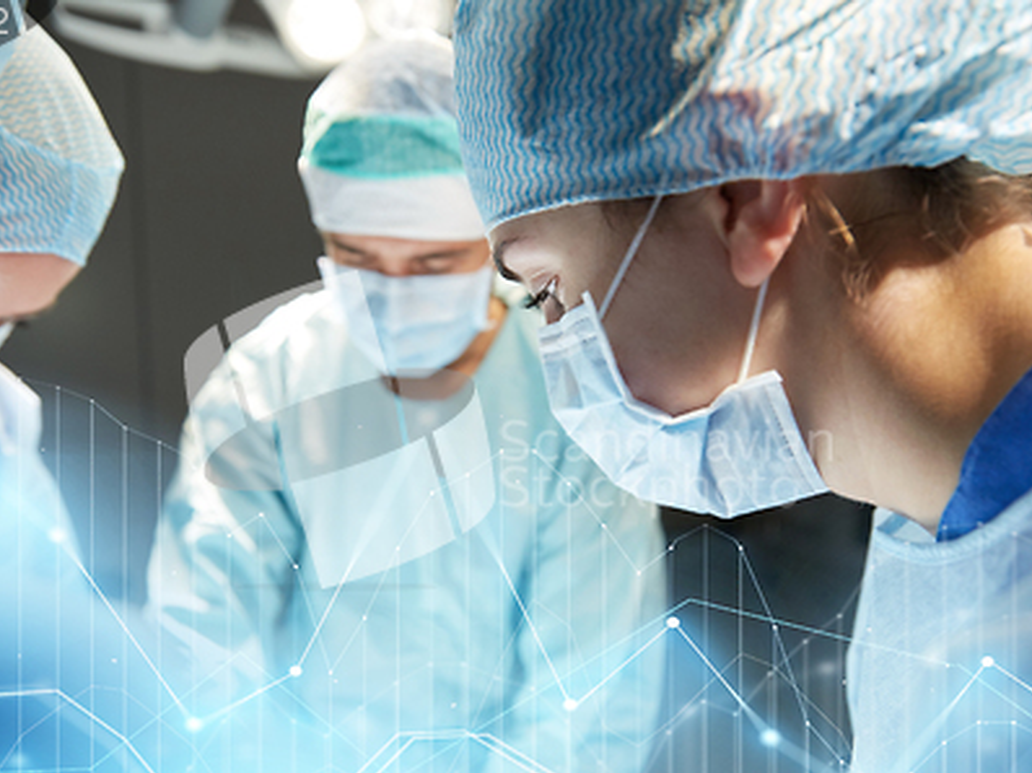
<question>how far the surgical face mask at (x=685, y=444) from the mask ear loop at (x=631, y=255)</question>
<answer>The distance is about 91 millimetres.</answer>
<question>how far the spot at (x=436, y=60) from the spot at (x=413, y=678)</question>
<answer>The distance is about 356 millimetres.</answer>
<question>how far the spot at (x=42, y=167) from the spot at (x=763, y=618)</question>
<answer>The distance is about 473 millimetres.</answer>
